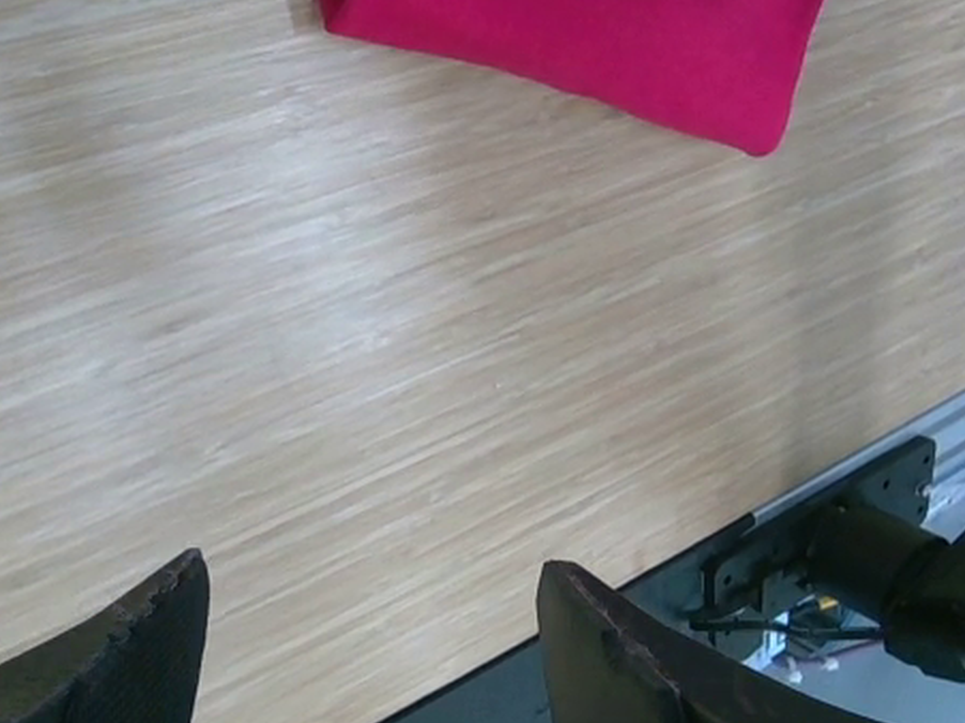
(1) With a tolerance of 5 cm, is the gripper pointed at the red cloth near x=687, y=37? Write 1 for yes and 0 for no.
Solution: 0
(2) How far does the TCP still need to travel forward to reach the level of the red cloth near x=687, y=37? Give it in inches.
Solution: around 9.5 in
